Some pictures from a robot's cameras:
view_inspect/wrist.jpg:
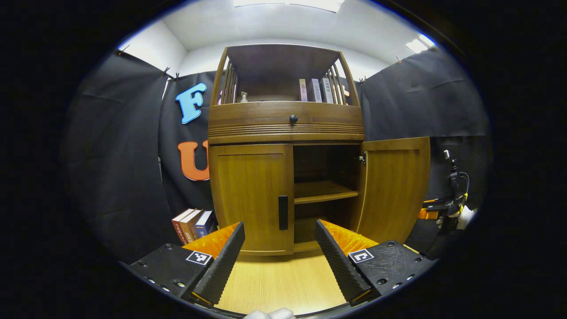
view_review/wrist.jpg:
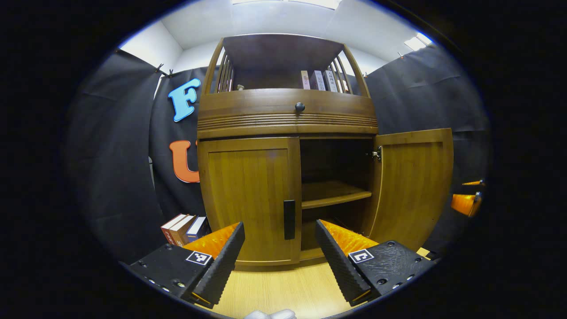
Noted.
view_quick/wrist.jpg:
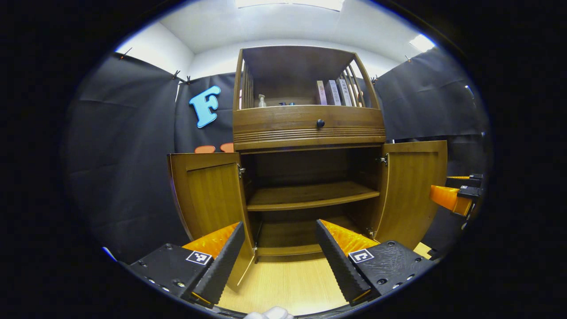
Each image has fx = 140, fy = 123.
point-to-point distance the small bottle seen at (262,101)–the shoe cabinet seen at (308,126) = 44.2 centimeters
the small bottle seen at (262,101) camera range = 72.3 centimeters
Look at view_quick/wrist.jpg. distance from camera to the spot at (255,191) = 68.1 centimeters
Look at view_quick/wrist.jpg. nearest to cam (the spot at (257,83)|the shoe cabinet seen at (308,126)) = the shoe cabinet seen at (308,126)
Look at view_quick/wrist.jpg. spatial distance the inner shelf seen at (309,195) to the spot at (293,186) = 17.4 centimeters
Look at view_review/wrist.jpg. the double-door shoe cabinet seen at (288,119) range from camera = 34.3 centimeters
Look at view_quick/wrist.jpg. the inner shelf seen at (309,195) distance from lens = 56.1 centimeters
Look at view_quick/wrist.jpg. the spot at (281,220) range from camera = 82.2 centimeters
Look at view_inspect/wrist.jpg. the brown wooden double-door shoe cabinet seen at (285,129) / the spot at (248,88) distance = 55.9 centimeters
